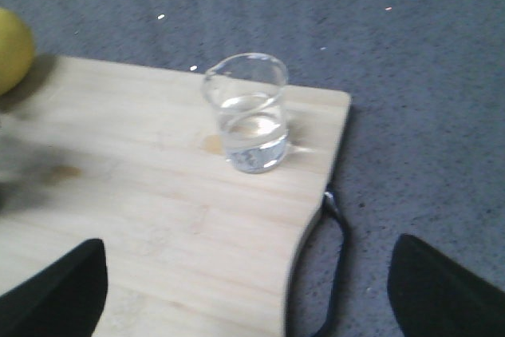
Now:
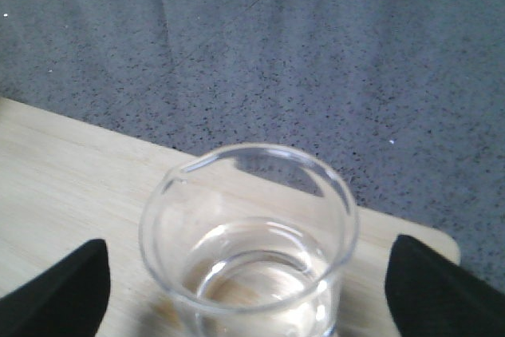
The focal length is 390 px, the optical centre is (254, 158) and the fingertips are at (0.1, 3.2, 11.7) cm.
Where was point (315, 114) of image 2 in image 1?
[274, 37]
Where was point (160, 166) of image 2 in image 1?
[183, 83]
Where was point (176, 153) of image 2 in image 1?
[191, 74]
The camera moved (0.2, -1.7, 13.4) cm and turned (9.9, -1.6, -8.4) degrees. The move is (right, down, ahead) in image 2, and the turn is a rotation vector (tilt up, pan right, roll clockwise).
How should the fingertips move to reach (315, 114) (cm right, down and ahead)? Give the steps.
Match in image 1: (274, 37)
Lens distortion: small
Without the rotation = (274, 37) rotated by (-9.9, 1.6, 8.4) degrees = (296, 112)
Shift in x = 296 − 315 = -19 px
Pixels from centre = 296 − 254 = 42 px
Depth = (focal length × move right − pixels from centre × move ahead) / shift = (390 × 0.2 − 42 × 13.4) / (-19) = (78 − 562.8) / (-19) = -484.8 / (-19) = 25.5 cm
Right of the camera = (x − centre x) × depth / focal length = (315 − 254) × 25.5 / 390 = 4.0 cm
Down from the camera = (y − centre y) × depth / focal length = (114 − 158) × 25.5 / 390 = -2.9 cm
From the fingertips = (right, down, depth) − fingertips = (4.0, -2.9, 25.5) − (0.1, 3.2, 11.7) = (3.9, -6.1, 13.8) cm
Between the fingers? no
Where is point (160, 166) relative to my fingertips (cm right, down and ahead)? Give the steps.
Match in image 1: (183, 83)
Lens distortion: small
Without the rotation = (183, 83) rotated by (-9.9, 1.6, 8.4) degrees = (202, 143)
Shift in x = 202 − 160 = 42 px
Pixels from centre = 202 − 254 = -52 px
Depth = (focal length × move right − pixels from centre × move ahead) / shift = (390 × 0.2 − (-52) × 13.4) / 42 = (78 − (-696.8)) / 42 = 774.8 / 42 = 18.4 cm
Right of the camera = (x − centre x) × depth / focal length = (160 − 254) × 18.4 / 390 = -4.4 cm
Down from the camera = (y − centre y) × depth / focal length = (166 − 158) × 18.4 / 390 = 0.4 cm
From the fingertips = (right, down, depth) − fingertips = (-4.4, 0.4, 18.4) − (0.1, 3.2, 11.7) = (-4.5, -2.8, 6.7) cm
Between the fingers? no
